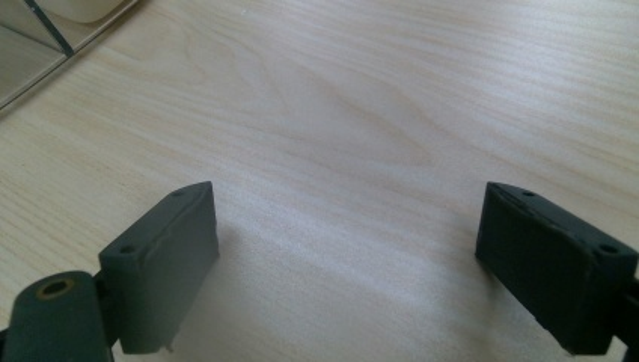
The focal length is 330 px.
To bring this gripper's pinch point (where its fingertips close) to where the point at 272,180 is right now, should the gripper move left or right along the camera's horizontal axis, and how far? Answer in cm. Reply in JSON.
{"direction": "left", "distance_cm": 2.9}

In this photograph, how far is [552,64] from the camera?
166 mm

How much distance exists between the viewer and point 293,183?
0.459 feet

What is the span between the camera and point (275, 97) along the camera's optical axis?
164mm

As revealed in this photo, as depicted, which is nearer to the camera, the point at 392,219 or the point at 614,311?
the point at 614,311

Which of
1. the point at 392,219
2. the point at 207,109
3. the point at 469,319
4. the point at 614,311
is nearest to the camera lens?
the point at 614,311

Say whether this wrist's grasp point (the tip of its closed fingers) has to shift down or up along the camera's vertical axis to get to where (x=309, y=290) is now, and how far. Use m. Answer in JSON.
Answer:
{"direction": "down", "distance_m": 0.033}

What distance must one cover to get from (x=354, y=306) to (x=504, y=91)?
12.5 cm

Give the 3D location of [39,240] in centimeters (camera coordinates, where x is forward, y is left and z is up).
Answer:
(13.7, 11.8, -2.5)

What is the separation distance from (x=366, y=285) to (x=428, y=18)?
0.508 feet

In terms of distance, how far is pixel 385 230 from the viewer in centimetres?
12.8

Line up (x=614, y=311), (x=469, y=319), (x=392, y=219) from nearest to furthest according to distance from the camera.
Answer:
1. (x=614, y=311)
2. (x=469, y=319)
3. (x=392, y=219)

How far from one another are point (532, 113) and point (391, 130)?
67mm

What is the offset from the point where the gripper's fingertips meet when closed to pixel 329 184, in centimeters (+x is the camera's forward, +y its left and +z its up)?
(2.6, 0.4, 0.5)

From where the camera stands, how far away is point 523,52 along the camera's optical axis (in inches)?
6.74

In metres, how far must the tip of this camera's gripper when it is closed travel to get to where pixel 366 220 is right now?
0.022

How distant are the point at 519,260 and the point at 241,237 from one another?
0.089 meters

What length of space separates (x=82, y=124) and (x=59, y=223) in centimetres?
5.5

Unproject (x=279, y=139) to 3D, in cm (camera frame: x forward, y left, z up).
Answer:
(15.2, 1.8, 1.9)

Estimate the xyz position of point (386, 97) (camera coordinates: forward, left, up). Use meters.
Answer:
(0.160, -0.033, 0.041)

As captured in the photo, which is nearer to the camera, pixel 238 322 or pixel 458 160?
pixel 238 322

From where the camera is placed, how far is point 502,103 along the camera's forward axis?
155 millimetres

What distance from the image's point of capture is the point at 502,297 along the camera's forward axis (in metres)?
0.095

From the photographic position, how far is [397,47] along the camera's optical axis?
177mm

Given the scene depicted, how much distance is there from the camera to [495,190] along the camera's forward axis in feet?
0.291

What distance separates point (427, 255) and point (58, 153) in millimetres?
177

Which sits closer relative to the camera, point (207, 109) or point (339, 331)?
point (339, 331)
